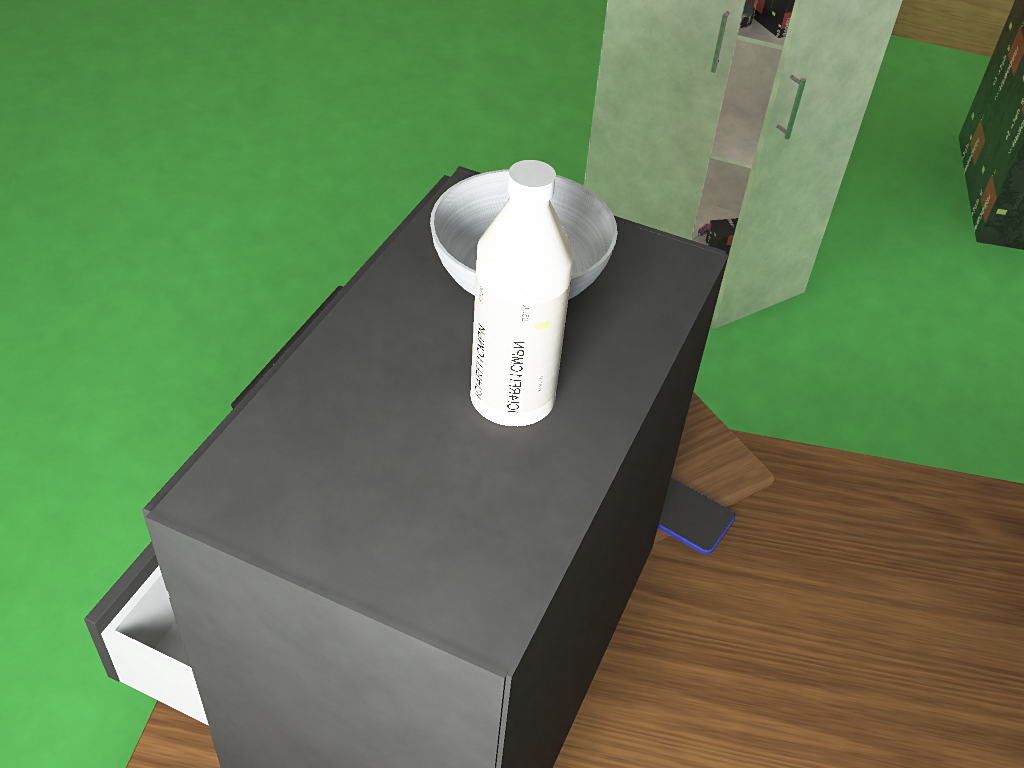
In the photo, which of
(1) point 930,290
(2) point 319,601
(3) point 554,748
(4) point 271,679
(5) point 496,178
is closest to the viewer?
(2) point 319,601

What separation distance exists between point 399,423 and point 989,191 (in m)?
2.438

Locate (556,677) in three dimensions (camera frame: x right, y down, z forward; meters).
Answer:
(0.036, 0.236, 0.865)

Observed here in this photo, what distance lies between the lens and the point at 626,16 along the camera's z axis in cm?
231.8

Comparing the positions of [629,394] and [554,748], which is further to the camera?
[554,748]

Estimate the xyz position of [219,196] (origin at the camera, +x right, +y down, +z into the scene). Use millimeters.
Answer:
(-751, -482, 2763)

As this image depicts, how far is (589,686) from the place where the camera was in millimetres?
1152

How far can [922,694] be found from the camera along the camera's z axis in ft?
3.848

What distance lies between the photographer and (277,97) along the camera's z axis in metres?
3.105

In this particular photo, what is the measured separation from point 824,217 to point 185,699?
6.307 ft

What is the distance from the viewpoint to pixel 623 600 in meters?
1.174

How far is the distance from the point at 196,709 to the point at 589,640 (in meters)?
0.360

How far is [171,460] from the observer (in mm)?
2153

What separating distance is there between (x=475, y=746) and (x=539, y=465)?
0.655ft

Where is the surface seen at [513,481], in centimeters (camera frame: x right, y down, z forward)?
(0.1, 7.0, 76.9)

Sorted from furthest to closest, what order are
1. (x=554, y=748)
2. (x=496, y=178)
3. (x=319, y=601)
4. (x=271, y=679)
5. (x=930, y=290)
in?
(x=930, y=290) > (x=554, y=748) > (x=496, y=178) > (x=271, y=679) > (x=319, y=601)

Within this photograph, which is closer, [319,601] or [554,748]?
[319,601]

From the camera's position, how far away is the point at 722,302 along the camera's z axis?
2460mm

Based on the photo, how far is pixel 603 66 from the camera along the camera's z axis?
2418 millimetres

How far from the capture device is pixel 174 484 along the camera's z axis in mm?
759

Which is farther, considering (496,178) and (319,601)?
(496,178)

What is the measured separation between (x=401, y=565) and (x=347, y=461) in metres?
0.098

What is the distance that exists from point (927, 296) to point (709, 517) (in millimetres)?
1598
